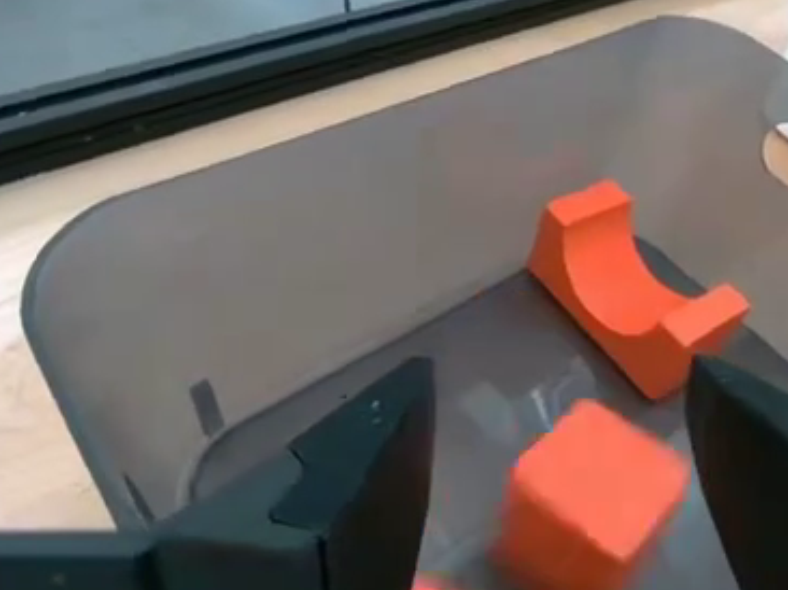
Cutting away the image from the top down, is the red arch-shaped block at pixel (625, 285) gone before the red cube at pixel (591, 498)?

yes

If the red cube at pixel (591, 498) gets picked up only if it is not farther from the camera than the red arch-shaped block at pixel (625, 285), does the red cube at pixel (591, 498) get picked up?

yes

Would the red cube at pixel (591, 498) lead if the red cube at pixel (591, 498) and the red arch-shaped block at pixel (625, 285) got reeled in toward the camera together?

yes

